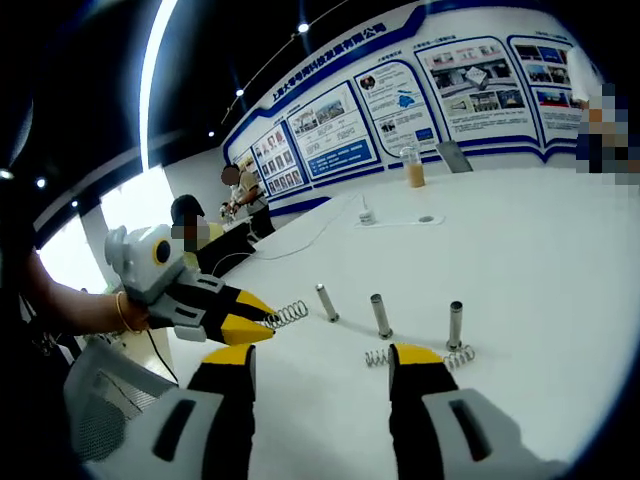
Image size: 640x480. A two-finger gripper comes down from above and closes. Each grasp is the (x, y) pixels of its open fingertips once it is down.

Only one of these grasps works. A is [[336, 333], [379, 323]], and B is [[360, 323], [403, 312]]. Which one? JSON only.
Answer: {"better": "B", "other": "finger_hits_object"}

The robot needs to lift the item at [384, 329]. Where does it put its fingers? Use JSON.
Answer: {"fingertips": [[365, 311], [399, 325]]}

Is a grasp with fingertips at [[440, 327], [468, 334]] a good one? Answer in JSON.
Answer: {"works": true}

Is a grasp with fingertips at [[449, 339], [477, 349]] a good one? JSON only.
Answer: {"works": false, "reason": "finger_hits_object"}

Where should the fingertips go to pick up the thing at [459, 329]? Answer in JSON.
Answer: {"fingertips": [[433, 324], [477, 332]]}

